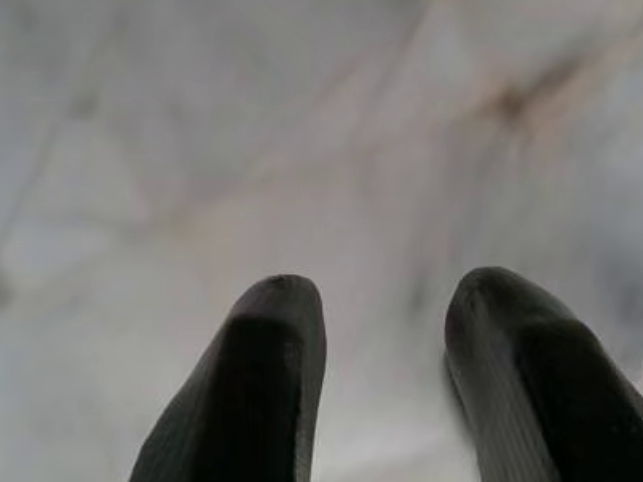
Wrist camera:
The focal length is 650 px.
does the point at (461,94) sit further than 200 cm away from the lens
no
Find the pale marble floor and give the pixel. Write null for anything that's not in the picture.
(145,110)
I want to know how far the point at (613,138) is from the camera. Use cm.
64.1
